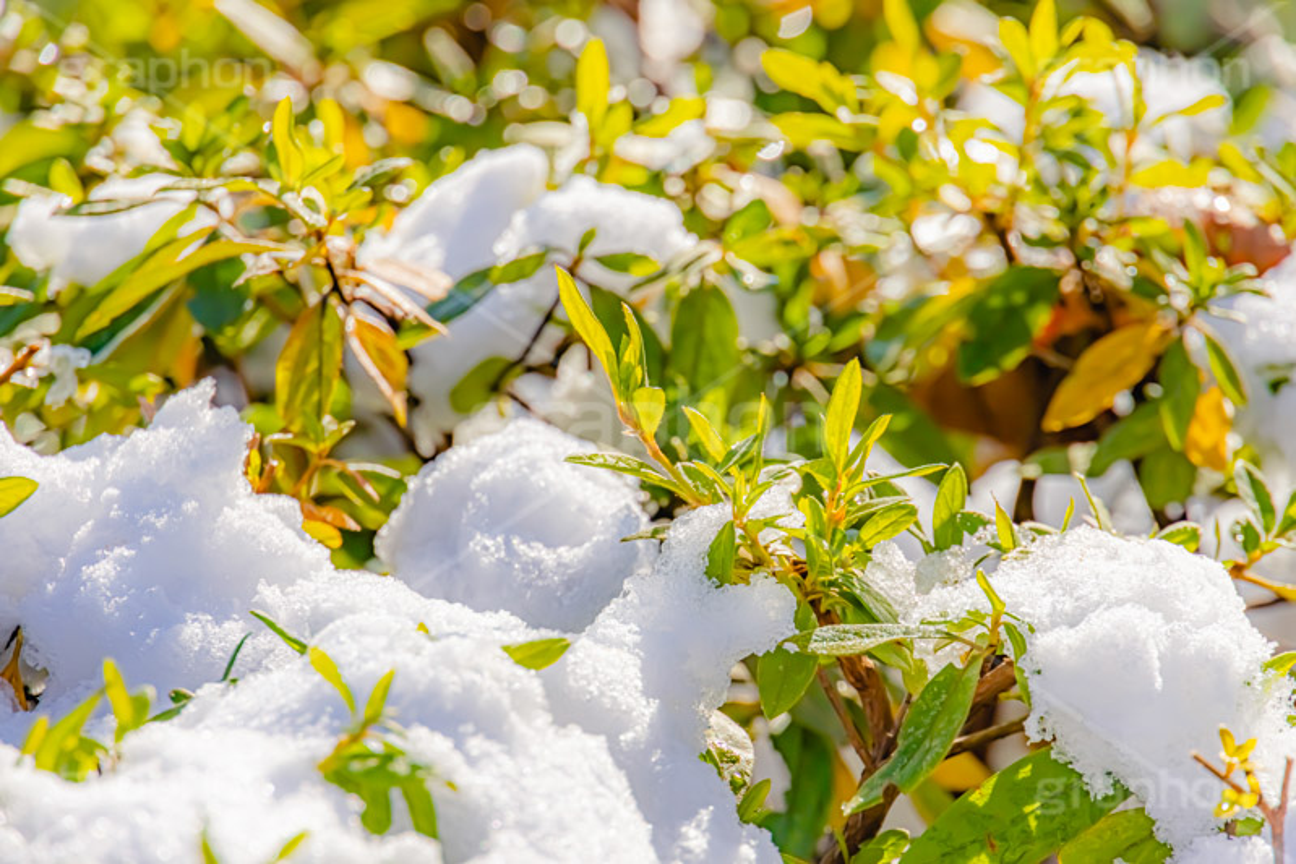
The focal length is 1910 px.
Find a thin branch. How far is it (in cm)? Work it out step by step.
Pixel: (845, 720)
Endpoints: (819, 667), (873, 770)
Span in pixels = √((873 - 819)² + (770 - 667)²) = 116 px
Real span ≈ 2.6 cm
Distance = focal length × real span / span in pixels = 1910 × 2.6 / 116 = 42.8 cm
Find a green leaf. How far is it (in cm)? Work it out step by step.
Pixel: (1014, 816)
Endpoints: (905, 853), (1123, 790)
Span in pixels = √((1123 - 905)² + (853 - 790)²) = 227 px
Real span ≈ 4.6 cm
Distance = focal length × real span / span in pixels = 1910 × 4.6 / 227 = 38.7 cm
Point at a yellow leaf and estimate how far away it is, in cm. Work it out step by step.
Pixel: (1105, 373)
Endpoints: (1043, 428), (1160, 325)
Span in pixels = √((1160 - 1043)² + (428 - 325)²) = 156 px
Real span ≈ 4.2 cm
Distance = focal length × real span / span in pixels = 1910 × 4.2 / 156 = 51.4 cm
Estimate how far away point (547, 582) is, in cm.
42.9
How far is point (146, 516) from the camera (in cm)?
41.8
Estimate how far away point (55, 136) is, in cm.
55.2
